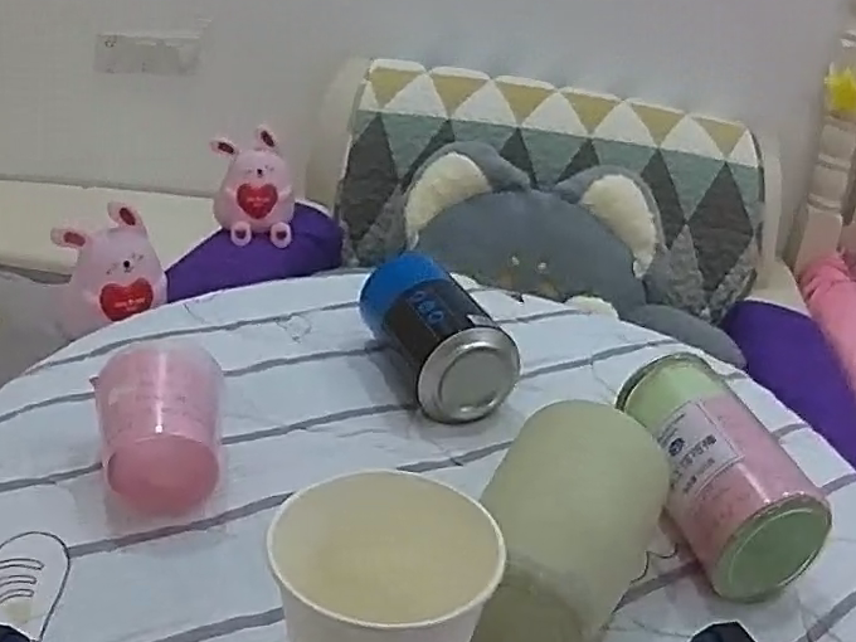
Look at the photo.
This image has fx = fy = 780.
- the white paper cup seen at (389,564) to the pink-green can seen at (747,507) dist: 6.5 in.
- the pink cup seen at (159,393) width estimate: 2.2 in.
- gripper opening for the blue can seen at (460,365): 2.2 in.
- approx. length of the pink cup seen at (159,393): 3.3 in.
